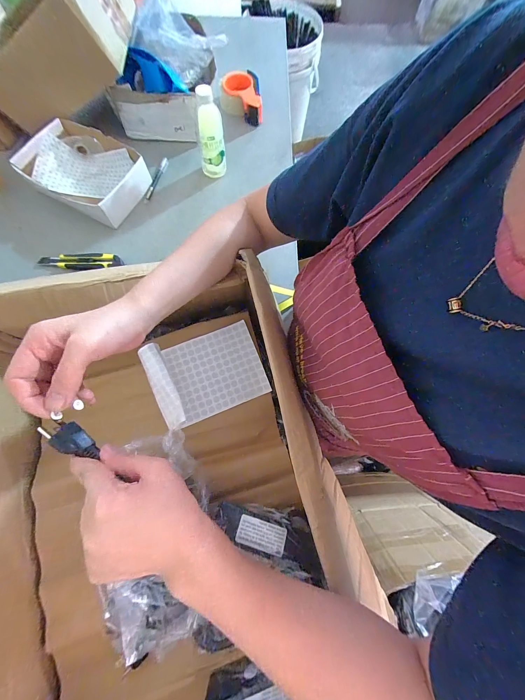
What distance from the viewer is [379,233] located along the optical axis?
0.21m

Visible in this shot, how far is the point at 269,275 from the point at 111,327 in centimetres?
44.5

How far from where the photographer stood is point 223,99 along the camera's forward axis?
0.69 m

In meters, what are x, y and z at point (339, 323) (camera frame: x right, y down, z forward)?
(0.070, -0.024, 0.240)

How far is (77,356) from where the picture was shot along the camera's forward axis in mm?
238

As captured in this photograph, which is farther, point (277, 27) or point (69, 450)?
point (277, 27)

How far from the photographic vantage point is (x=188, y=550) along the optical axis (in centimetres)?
21.5

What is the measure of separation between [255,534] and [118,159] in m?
0.83

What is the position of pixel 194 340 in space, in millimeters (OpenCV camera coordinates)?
(-110, -15, 427)

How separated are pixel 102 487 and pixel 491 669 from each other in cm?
29.6

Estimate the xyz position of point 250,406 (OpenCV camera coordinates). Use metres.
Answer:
(-0.019, 0.090, 0.418)

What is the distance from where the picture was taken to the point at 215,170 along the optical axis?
64.4 centimetres

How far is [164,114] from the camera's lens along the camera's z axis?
0.62 meters

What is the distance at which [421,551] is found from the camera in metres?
0.43

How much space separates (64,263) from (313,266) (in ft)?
1.90

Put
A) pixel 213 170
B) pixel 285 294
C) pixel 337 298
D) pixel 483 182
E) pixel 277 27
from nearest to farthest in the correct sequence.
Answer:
pixel 483 182 < pixel 337 298 < pixel 285 294 < pixel 213 170 < pixel 277 27

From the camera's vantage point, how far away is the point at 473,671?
0.565ft

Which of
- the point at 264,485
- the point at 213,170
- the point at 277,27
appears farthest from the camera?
the point at 277,27

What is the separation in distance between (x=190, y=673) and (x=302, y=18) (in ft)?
6.10

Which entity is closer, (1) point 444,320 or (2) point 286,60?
(1) point 444,320

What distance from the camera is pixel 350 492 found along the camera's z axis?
664 millimetres

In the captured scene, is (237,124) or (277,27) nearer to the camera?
(237,124)

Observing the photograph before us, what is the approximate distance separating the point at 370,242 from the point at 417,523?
540 mm
